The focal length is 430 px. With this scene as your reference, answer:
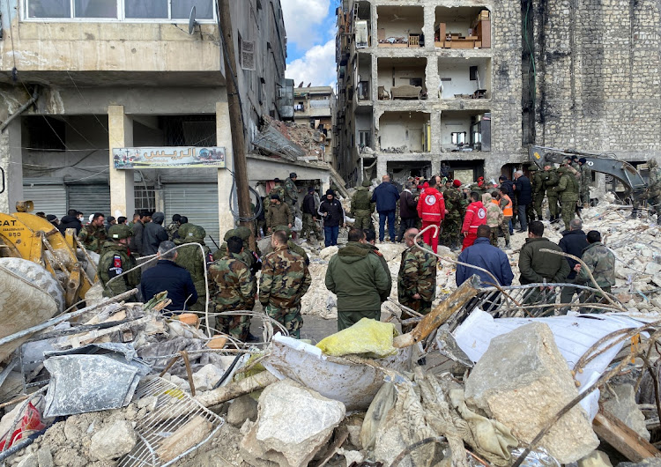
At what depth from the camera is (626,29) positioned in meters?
22.9

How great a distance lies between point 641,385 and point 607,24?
26.4 m

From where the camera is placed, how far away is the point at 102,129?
14164 millimetres

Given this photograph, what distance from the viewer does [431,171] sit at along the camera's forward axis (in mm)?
23562

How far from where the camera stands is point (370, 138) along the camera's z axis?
25.0 metres

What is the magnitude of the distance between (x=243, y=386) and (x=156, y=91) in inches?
422

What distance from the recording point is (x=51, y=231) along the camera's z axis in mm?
7688

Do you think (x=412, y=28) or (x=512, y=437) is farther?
(x=412, y=28)

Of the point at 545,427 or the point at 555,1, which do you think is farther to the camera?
the point at 555,1

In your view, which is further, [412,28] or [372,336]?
[412,28]

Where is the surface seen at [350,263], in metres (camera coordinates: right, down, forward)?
(0.23, 0.35, 5.10)

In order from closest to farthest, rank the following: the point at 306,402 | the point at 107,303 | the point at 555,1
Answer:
the point at 306,402 < the point at 107,303 < the point at 555,1

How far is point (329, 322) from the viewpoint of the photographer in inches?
320

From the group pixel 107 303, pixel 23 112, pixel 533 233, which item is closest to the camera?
pixel 107 303

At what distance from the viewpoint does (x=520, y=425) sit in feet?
7.73

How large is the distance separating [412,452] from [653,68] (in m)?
28.5

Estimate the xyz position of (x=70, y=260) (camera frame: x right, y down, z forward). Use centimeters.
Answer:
(-464, 48, 769)

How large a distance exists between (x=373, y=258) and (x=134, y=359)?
108 inches

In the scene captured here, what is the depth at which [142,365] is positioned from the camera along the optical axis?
3340 millimetres

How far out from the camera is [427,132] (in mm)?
23797

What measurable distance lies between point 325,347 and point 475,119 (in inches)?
968

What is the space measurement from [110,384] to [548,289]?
16.7ft

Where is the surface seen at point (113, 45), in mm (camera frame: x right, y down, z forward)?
(-5203, -4507, 10328)
